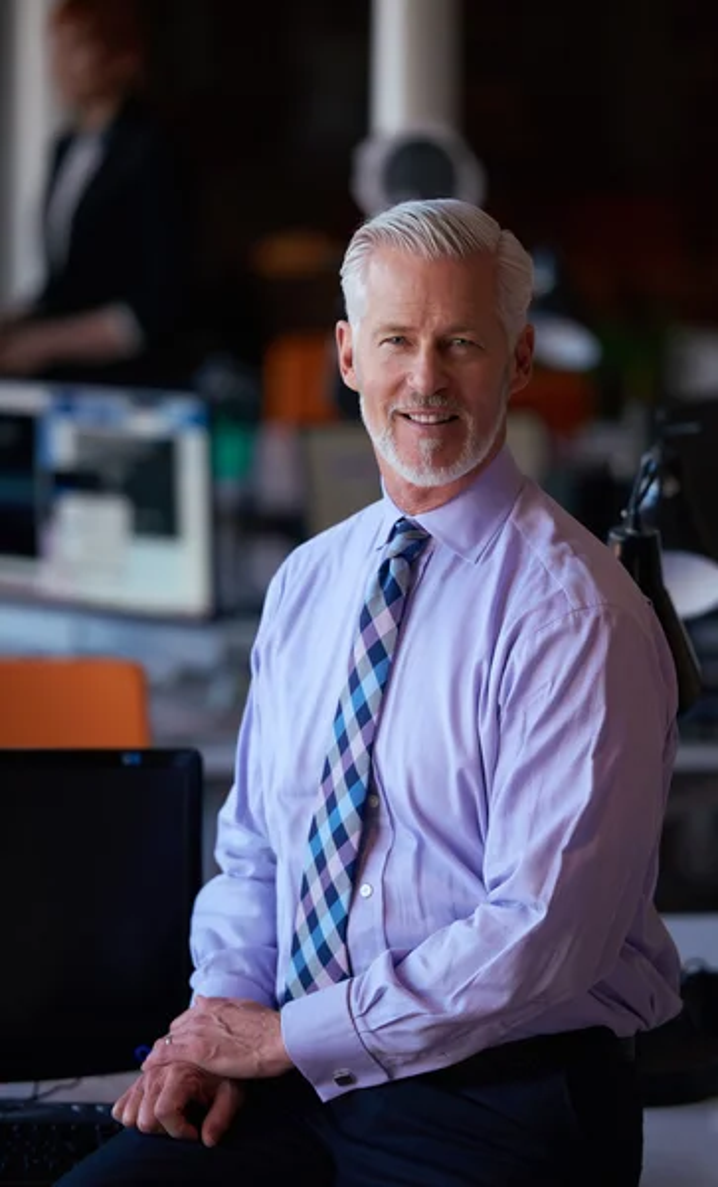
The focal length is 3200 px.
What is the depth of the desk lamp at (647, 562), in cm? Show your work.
Edge pixels: (643, 454), (685, 714)
Real size ~ 28.0 cm
Size in the image = sqrt((685 - 643)**2 + (714 - 454)**2) = 263 px
Depth = focal length * real size / size in the image = 3200 * 28.0 / 263 = 340.7 cm
